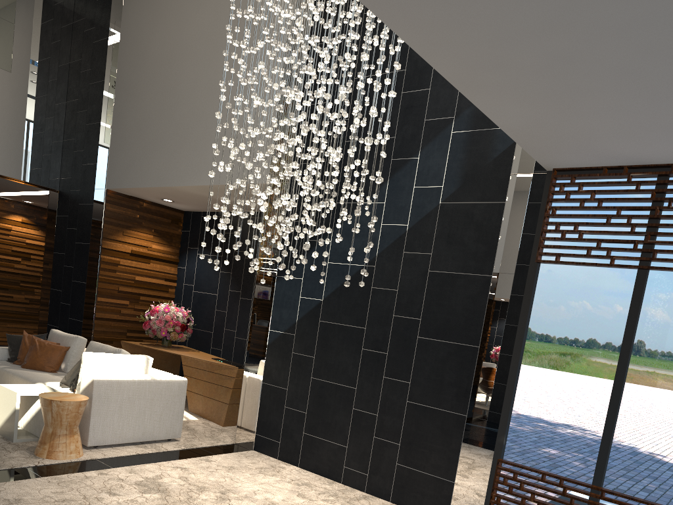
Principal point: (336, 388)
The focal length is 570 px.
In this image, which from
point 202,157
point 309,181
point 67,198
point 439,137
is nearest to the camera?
point 309,181

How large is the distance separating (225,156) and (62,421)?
342 cm

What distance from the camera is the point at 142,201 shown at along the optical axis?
826 cm

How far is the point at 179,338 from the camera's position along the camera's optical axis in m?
8.06

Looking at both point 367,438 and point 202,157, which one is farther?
point 202,157

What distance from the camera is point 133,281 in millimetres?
8423

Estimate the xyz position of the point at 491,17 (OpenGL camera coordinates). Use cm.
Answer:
(61, 147, -224)

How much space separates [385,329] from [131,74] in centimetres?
534

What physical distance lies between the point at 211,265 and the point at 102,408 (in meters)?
3.84

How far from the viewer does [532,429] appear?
421cm

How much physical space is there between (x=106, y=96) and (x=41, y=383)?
4426 millimetres

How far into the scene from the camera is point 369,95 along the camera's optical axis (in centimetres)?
510

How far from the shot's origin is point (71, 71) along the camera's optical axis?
8.39m

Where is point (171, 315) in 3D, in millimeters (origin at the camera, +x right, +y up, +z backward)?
(-2314, 1018, -7935)

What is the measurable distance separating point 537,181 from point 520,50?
6.07ft

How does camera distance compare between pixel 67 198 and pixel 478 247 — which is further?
pixel 67 198

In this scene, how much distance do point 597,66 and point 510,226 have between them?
184 cm

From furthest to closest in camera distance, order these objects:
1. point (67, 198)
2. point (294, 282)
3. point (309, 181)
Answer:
1. point (67, 198)
2. point (294, 282)
3. point (309, 181)

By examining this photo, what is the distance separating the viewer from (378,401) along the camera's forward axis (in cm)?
507

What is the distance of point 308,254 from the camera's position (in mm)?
5563

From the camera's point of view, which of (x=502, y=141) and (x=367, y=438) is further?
(x=367, y=438)

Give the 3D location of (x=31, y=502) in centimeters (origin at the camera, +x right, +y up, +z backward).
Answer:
(-207, -77, -383)

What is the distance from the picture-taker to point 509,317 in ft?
14.2
